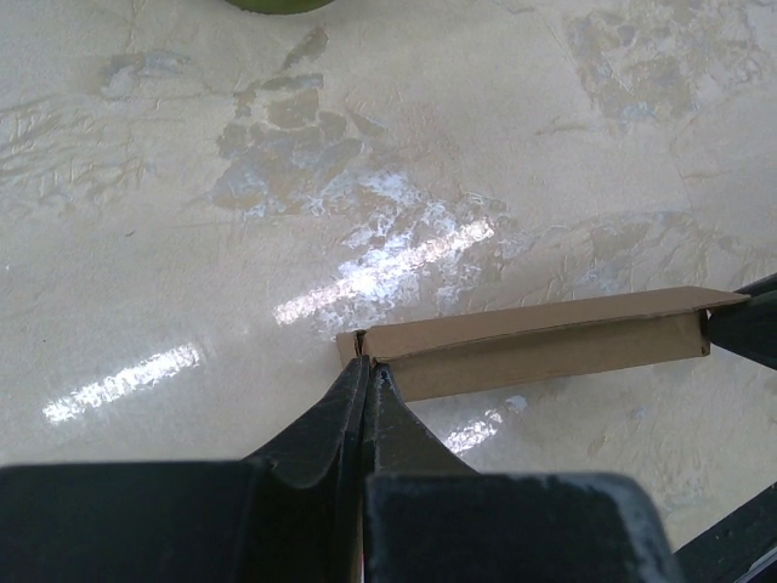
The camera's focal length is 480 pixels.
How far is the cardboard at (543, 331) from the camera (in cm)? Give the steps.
Physical span ≈ 2.6 cm
Opposite edges: (540, 305), (550, 378)
Span in the image = √((550 - 540)² + (378 - 305)²) = 74 px
Depth = focal length × physical span / span in the image = 480 × 2.6 / 74 = 16.9 cm
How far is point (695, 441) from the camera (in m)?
0.258
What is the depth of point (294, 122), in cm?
24.8
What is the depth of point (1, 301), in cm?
21.0
